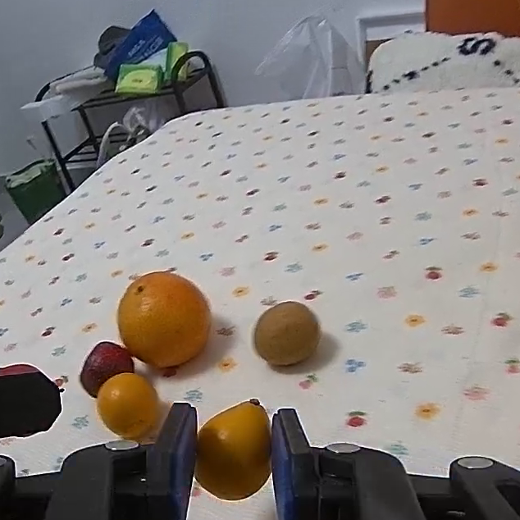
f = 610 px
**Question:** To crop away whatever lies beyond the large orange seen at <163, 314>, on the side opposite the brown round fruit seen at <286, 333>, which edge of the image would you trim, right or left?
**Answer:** left

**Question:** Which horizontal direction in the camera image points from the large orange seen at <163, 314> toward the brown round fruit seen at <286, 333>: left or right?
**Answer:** right

